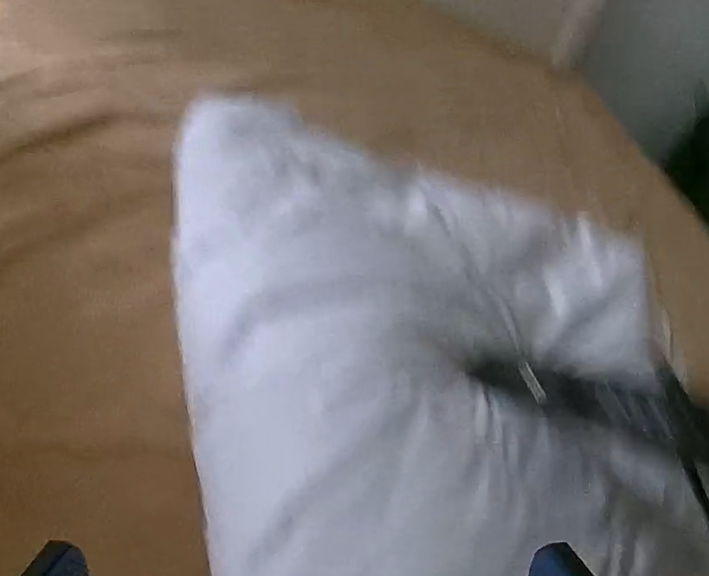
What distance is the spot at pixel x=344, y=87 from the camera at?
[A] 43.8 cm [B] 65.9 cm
[B]
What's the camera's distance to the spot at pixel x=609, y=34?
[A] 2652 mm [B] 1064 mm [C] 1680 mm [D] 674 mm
[C]
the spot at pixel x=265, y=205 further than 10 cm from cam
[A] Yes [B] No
[A]
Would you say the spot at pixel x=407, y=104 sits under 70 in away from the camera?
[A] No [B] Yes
[B]
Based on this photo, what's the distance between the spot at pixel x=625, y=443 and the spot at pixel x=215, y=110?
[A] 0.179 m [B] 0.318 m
[B]
